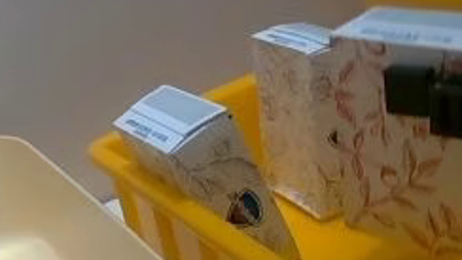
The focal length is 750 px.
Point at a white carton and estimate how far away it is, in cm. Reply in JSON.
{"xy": [184, 137], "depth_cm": 33.0}
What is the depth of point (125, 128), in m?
0.369
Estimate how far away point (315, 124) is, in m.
0.398
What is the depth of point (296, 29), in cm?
41.7
